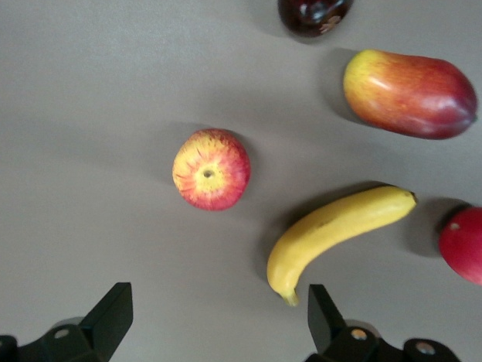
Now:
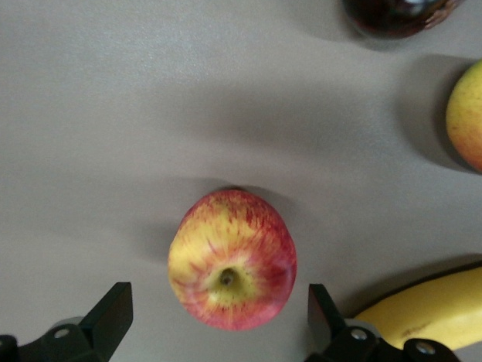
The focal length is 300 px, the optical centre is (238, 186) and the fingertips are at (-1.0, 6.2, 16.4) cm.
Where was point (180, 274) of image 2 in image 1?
[180, 170]
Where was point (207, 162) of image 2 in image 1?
[197, 113]
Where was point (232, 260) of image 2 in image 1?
[211, 161]
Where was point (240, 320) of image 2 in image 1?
[215, 201]
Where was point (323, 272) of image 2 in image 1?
[273, 194]
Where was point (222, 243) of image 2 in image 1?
[205, 151]
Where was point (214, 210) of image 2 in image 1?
[201, 135]
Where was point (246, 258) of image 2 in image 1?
[218, 161]
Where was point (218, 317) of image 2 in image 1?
[202, 199]
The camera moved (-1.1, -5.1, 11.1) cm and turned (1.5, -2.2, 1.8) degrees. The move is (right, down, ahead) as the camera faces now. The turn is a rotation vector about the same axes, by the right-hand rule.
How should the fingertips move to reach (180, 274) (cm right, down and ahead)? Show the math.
Same point in image 1: (180, 170)
Lens distortion: small
Corrected for the turn = (180, 170) rotated by (-1.5, 2.2, -1.8) degrees = (192, 180)
Disparity in y = 180 - 274 = -94 px
Pixels from centre = 180 - 186 = -6 px
Depth = (focal length * move down - pixels from centre * move ahead) / disparity = (300 * (-5.1) - (-6) * 11.1) / (-94) = (-1530 - (-66.6)) / (-94) = -1463.4 / (-94) = 15.6 cm
Right of the camera = (x - centre x) * depth / focal length = (180 - 238) * 15.6 / 300 = -3.0 cm
Down from the camera = (y - centre y) * depth / focal length = (274 - 186) * 15.6 / 300 = 4.6 cm
From the fingertips = (right, down, depth) - fingertips = (-3.0, 4.6, 15.6) - (-1.0, 6.2, 16.4) = (-2.0, -1.6, -0.8) cm
Would closing now pinch that exact spot? no
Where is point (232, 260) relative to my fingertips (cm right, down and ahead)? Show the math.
Same point in image 1: (211, 161)
Lens distortion: small
Corrected for the turn = (211, 161) rotated by (-1.5, 2.2, -1.8) degrees = (222, 170)
Disparity in y = 170 - 260 = -90 px
Pixels from centre = 170 - 186 = -16 px
Depth = (focal length * move down - pixels from centre * move ahead) / disparity = (300 * (-5.1) - (-16) * 11.1) / (-90) = (-1530 - (-177.6)) / (-90) = -1352.4 / (-90) = 15.0 cm
Right of the camera = (x - centre x) * depth / focal length = (232 - 238) * 15.0 / 300 = -0.3 cm
Down from the camera = (y - centre y) * depth / focal length = (260 - 186) * 15.0 / 300 = 3.7 cm
From the fingertips = (right, down, depth) - fingertips = (-0.3, 3.7, 15.0) - (-1.0, 6.2, 16.4) = (0.7, -2.5, -1.4) cm
Would closing now pinch that exact spot? no
